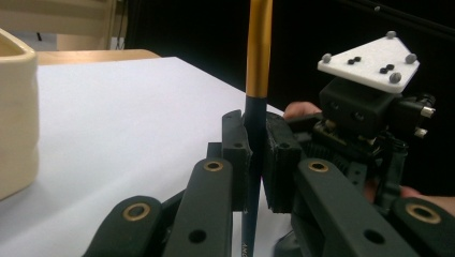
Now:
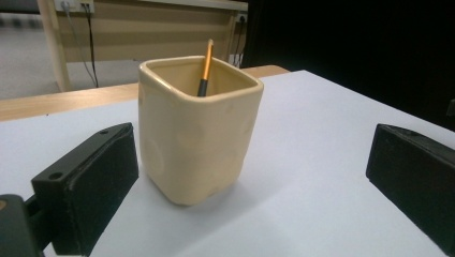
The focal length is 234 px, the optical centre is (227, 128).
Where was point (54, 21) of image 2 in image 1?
out of view
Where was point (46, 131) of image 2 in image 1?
out of view
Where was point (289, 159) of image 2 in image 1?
[124, 150]
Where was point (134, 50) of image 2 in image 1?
out of view
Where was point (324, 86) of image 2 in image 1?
[191, 73]
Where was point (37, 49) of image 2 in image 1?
out of view
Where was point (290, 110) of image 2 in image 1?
[144, 97]
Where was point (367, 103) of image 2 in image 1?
[229, 91]
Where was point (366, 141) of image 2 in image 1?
[217, 127]
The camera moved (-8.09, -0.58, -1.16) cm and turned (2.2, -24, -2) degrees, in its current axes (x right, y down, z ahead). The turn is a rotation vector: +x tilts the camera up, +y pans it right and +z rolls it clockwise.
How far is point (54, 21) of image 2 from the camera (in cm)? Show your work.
Match in image 1: out of view, so can't triangulate
Depth ≈ 119.2 cm
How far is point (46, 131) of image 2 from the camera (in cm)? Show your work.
Match in image 1: out of view, so can't triangulate
Depth ≈ 27.4 cm
